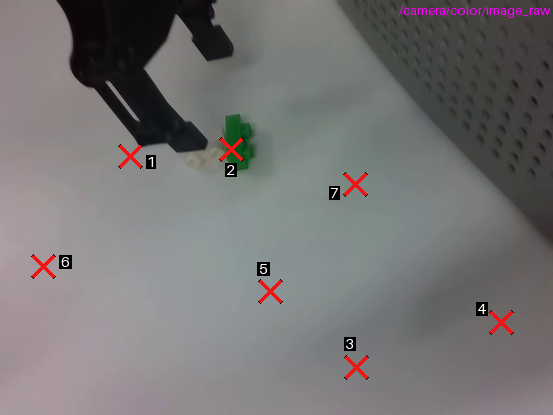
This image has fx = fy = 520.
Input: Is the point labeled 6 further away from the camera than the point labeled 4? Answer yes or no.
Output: Yes
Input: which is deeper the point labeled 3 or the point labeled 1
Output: The point labeled 1
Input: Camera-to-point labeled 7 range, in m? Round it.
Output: About 0.30 m
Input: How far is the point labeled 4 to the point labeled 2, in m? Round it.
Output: About 0.17 m
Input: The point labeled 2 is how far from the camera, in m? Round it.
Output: About 0.31 m
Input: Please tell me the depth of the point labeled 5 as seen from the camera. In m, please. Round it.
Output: About 0.29 m
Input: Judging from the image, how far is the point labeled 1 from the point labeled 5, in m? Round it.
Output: About 0.14 m
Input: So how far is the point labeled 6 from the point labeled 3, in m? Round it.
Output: About 0.20 m
